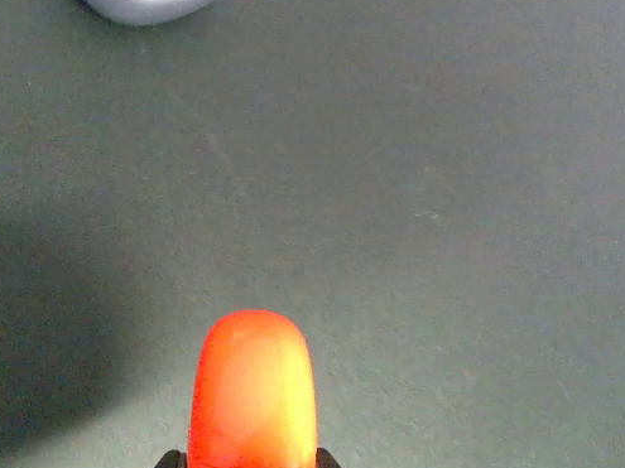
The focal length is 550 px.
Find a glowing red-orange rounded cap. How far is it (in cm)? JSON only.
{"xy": [253, 435], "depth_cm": 8.4}
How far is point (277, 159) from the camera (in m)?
0.19
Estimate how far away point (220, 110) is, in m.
0.18
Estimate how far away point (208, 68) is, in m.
0.18
